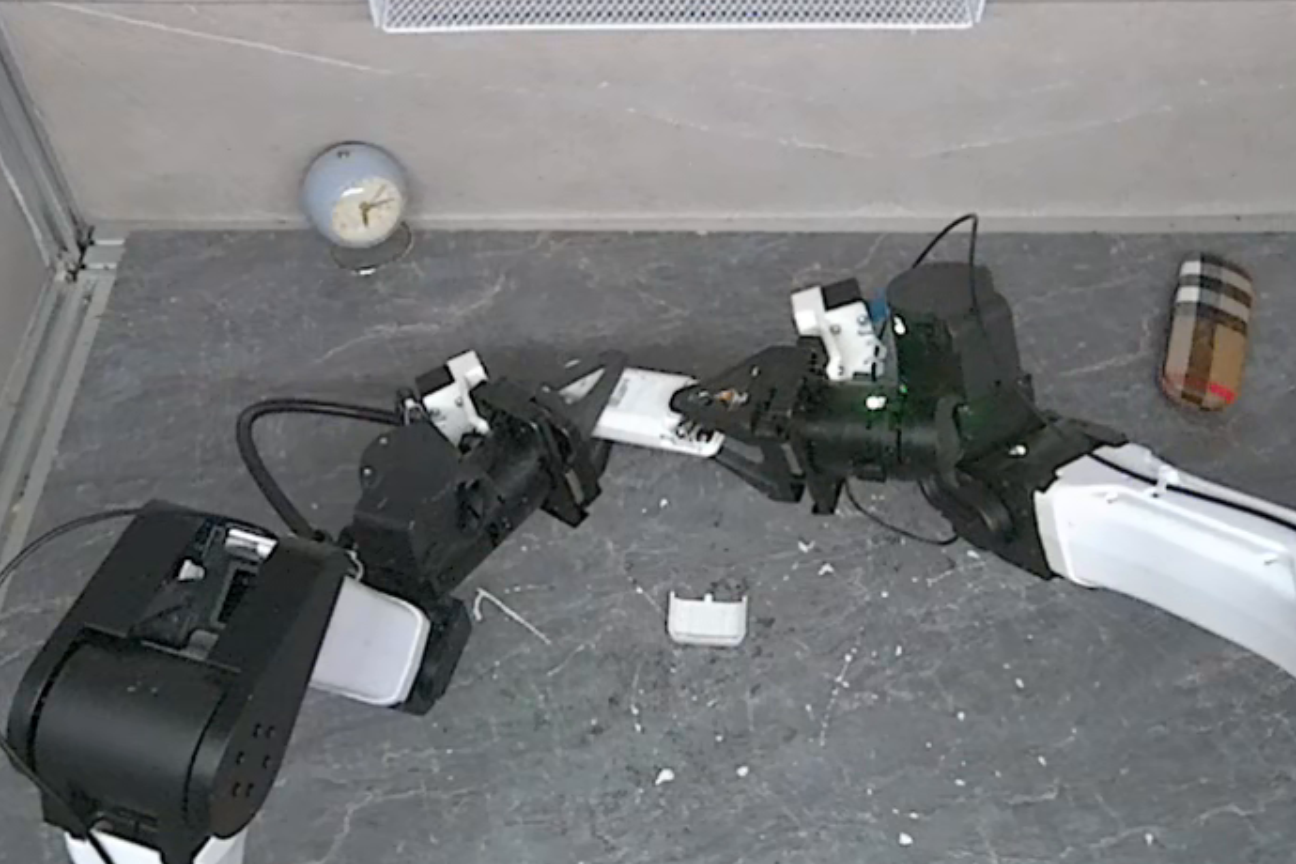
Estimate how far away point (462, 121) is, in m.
1.180
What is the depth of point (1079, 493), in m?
0.663
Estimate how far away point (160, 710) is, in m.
0.531
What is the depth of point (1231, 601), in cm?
58.6
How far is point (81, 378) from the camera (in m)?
1.135
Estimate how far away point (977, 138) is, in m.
1.194
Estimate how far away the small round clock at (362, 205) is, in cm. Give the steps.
Endpoints: (323, 146), (401, 264)
Physical span ≈ 12.0 cm
Span in the image = √((401 − 323)² + (264 − 146)²) = 141 px
Focal length ≈ 1370 px
Depth = focal length × physical span ÷ span in the image = 1370 × 12.0 ÷ 141 = 116.6 cm
